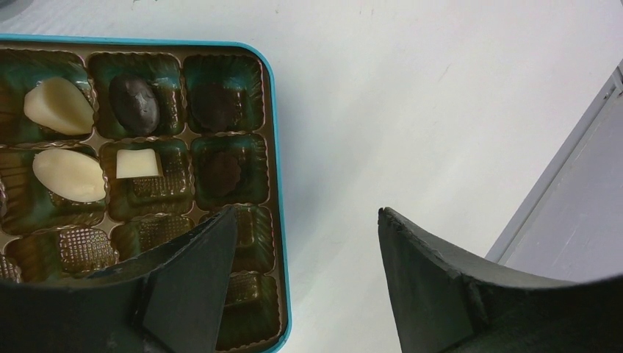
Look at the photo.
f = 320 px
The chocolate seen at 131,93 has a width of 1 in.
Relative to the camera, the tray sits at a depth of 7 in.
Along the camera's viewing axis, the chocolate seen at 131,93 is 7 in out.
